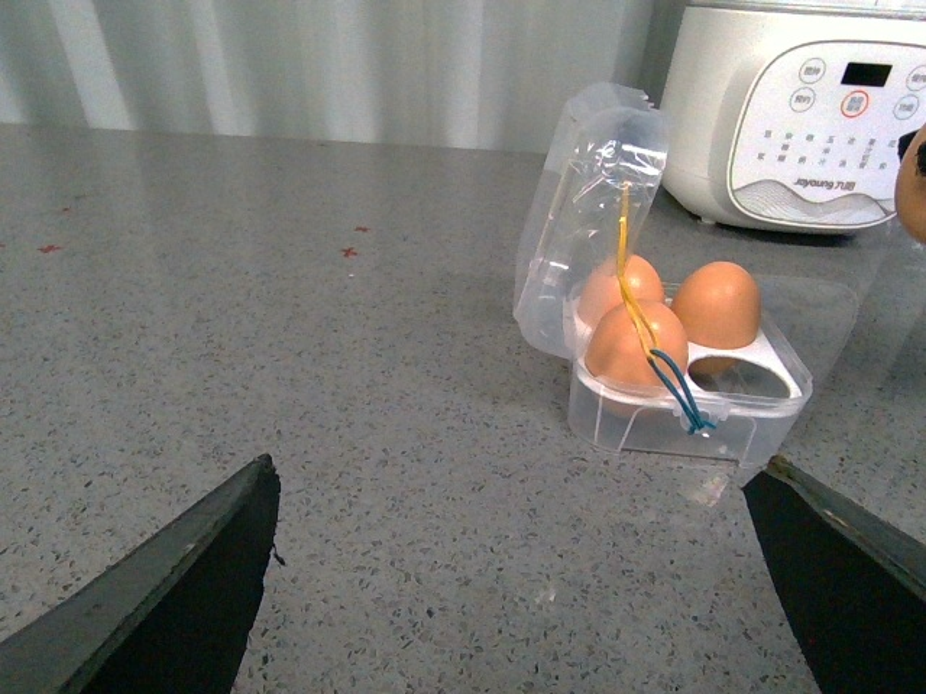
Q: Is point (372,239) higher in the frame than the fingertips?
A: Yes.
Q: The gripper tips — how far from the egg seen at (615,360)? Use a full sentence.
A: The egg seen at (615,360) is located 0.14 m from the end effector's fingertips.
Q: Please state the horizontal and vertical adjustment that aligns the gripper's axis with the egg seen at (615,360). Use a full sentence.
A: The alignment correction needed for the egg seen at (615,360) in the end effector's frame is 0.05 m to the right and 0.05 m down.
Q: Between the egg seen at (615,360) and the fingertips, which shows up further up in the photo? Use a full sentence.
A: In the photo, the egg seen at (615,360) appears further up.
